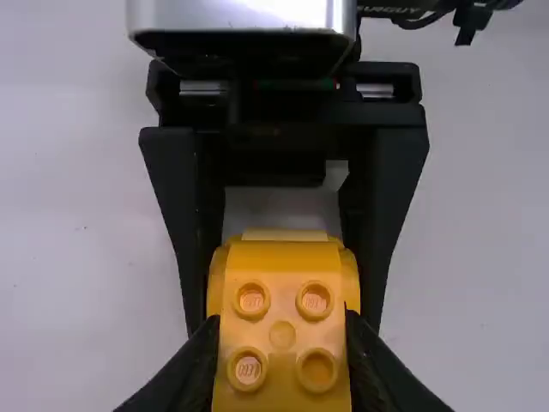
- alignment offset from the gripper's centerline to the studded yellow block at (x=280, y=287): Left by 0.1 cm, up by 1.5 cm.
